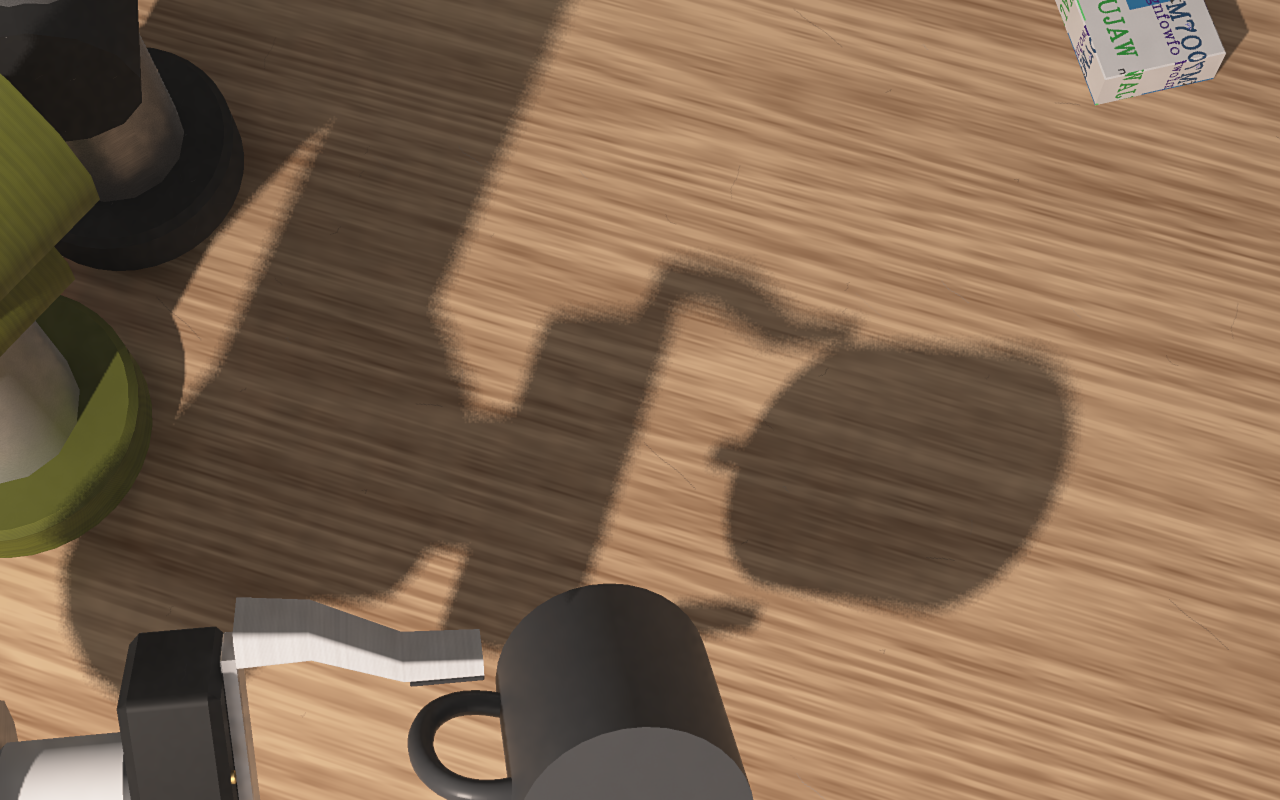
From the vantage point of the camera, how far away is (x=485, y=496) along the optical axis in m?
0.962

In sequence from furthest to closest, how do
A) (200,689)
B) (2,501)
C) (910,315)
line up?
(910,315) > (2,501) > (200,689)

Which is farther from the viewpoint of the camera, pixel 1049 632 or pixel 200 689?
pixel 1049 632

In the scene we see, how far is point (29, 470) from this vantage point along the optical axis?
0.931 m

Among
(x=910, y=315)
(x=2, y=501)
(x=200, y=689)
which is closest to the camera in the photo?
(x=200, y=689)

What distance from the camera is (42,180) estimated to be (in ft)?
2.036

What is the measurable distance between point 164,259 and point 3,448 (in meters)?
0.155

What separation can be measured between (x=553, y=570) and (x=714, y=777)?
28.7 centimetres

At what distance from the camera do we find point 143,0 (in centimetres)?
107.7

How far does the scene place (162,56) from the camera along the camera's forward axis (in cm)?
102.2

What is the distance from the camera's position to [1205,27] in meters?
1.023

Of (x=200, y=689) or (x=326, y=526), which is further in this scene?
(x=326, y=526)

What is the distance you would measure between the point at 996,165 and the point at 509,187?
0.266m

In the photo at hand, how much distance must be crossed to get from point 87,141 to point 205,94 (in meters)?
0.096

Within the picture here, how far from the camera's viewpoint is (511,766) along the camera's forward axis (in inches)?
27.38

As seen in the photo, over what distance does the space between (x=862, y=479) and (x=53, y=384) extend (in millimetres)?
403

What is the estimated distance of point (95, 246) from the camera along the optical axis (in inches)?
38.74

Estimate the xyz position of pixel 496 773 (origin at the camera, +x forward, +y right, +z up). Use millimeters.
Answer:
(910, -69, -181)

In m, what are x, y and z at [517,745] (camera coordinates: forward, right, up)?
(0.694, -0.045, -0.127)

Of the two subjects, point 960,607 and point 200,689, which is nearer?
point 200,689

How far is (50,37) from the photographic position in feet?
2.694

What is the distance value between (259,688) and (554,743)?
304 millimetres

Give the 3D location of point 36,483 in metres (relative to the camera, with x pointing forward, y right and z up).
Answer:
(0.933, -0.299, -0.041)
